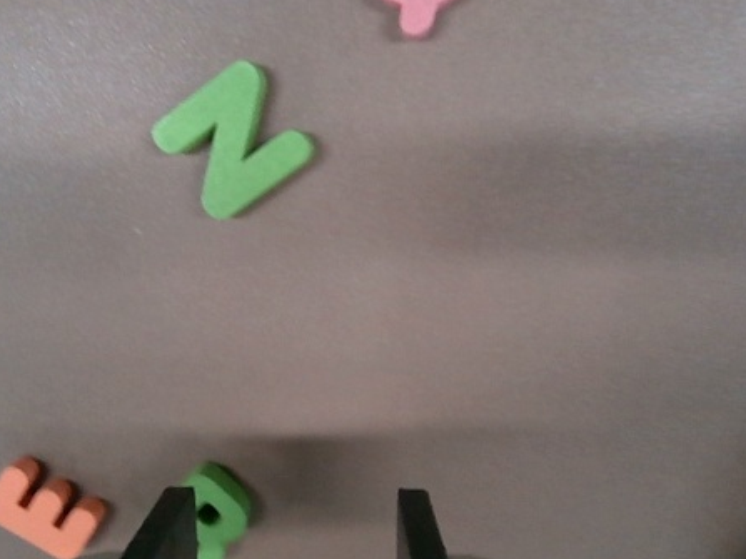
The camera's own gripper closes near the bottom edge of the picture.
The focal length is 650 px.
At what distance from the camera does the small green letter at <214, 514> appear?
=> ~19.3 cm.
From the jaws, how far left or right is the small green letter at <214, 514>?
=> 2.6 cm left.
